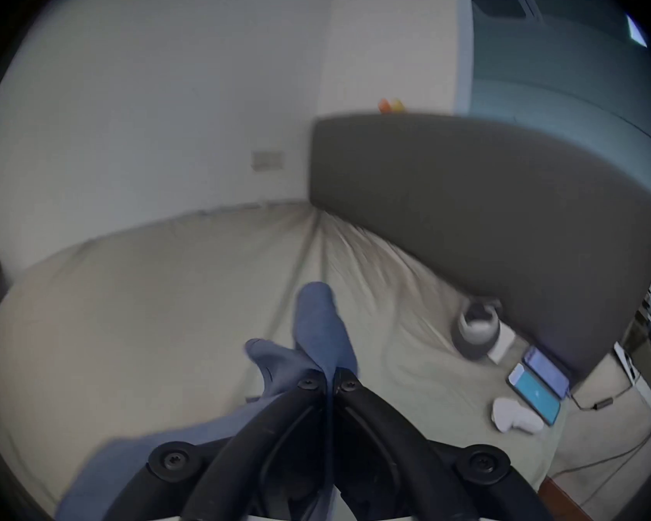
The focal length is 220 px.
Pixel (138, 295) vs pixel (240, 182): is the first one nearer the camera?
Yes
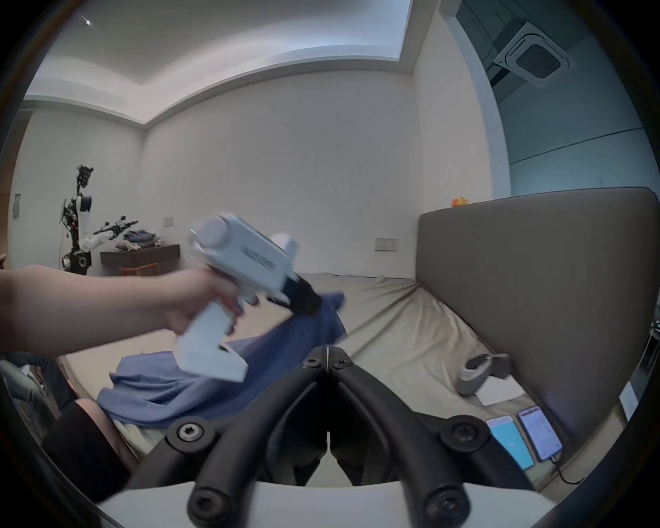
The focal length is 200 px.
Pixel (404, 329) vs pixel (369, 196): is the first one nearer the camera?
Yes
